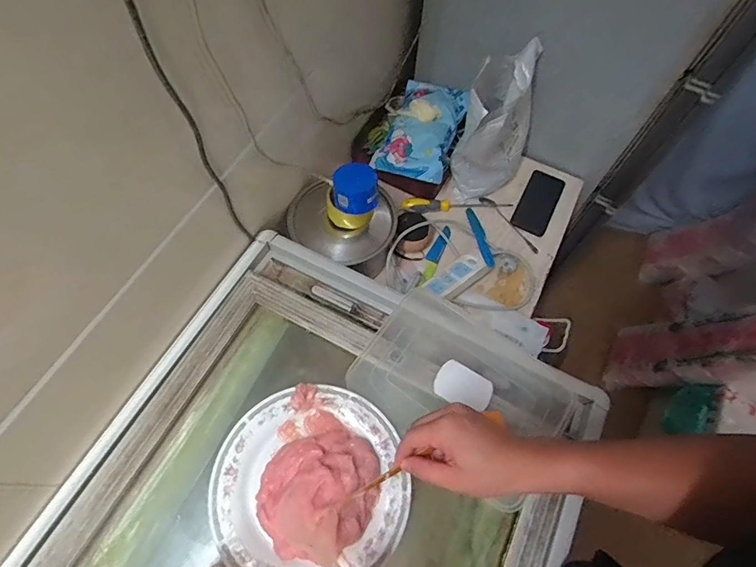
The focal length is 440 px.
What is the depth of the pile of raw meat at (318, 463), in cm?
54.2
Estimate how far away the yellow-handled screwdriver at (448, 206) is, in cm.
95.1
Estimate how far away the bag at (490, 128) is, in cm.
87.8
